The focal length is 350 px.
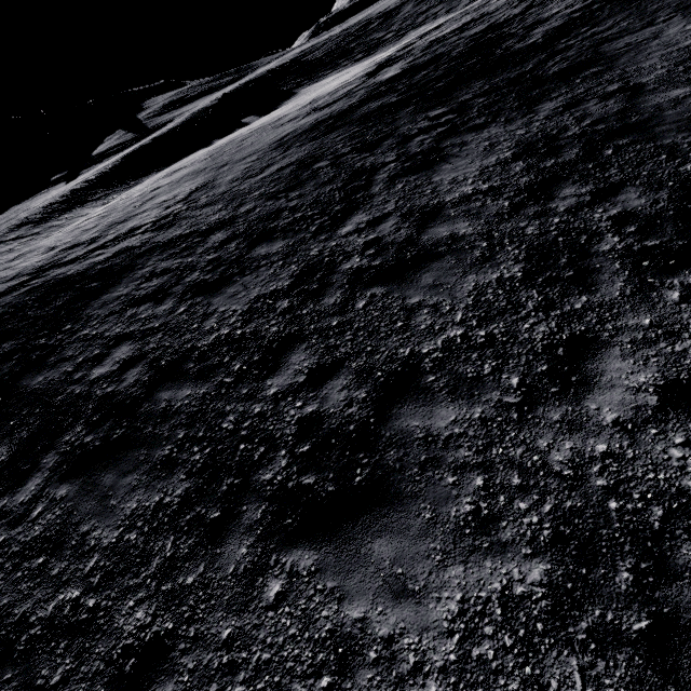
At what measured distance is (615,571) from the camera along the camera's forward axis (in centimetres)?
286

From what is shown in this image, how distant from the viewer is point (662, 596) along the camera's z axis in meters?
2.69

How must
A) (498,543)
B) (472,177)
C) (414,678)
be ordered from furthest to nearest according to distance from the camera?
(472,177)
(498,543)
(414,678)

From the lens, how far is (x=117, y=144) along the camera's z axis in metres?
41.9

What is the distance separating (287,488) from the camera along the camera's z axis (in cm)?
417

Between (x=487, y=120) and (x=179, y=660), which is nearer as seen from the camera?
(x=179, y=660)

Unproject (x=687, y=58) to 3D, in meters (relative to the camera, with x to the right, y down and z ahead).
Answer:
(8.10, -6.79, 8.19)

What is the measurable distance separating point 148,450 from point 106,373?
2.55 metres

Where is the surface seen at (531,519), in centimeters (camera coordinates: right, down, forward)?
(175, 164, 325)

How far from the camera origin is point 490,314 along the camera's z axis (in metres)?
4.96

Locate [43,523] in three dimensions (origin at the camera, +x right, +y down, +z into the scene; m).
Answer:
(-4.31, 2.54, 4.94)

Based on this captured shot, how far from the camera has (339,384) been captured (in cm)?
491

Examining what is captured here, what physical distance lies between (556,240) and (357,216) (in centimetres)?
415

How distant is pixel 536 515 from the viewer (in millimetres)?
3262

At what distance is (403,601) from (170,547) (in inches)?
111

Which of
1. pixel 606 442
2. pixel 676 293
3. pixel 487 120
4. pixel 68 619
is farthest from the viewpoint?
pixel 487 120

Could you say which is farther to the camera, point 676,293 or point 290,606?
point 676,293

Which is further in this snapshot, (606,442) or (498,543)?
(606,442)

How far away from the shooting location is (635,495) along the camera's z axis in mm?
3143

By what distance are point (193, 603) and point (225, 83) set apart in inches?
2690

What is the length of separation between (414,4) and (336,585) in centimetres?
5084

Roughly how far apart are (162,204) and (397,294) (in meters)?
12.0

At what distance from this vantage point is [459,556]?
10.6ft
